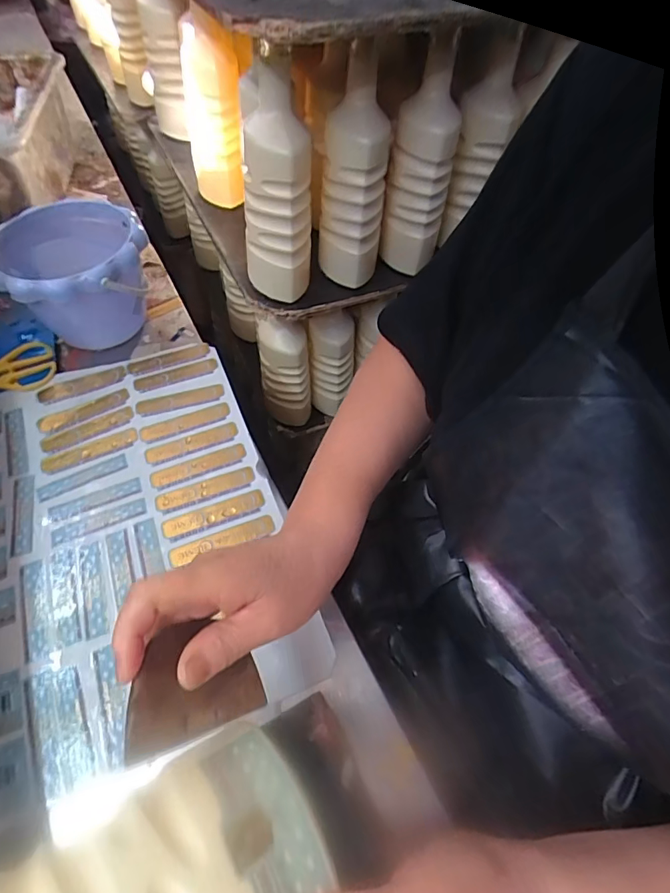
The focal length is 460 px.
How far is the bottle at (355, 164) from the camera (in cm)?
51.1
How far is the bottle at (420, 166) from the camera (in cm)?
53.1
